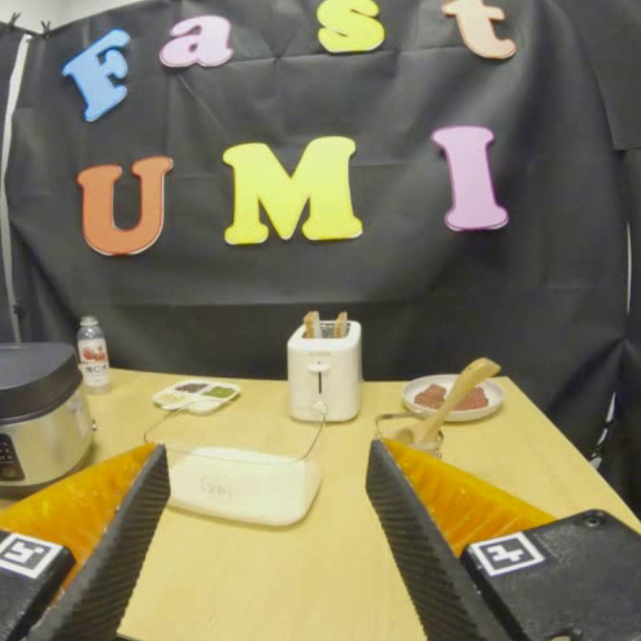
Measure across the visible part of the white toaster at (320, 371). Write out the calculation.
Actual size ≈ 13.1 cm
Edge pixels: (288, 372), (361, 370)
Apparent size = √((361 - 288)² + (372 - 370)²) = 73 px
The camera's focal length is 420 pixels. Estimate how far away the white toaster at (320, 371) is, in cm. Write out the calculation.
Depth = focal length × actual size / apparent size = 420 × 13.1 / 73 = 75.4 cm
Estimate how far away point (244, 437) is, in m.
0.684
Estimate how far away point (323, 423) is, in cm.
71.8
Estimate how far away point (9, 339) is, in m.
1.182
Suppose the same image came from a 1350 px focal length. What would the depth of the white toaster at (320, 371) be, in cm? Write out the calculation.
Depth = focal length × actual size / apparent size = 1350 × 13.1 / 73 = 242.3 cm
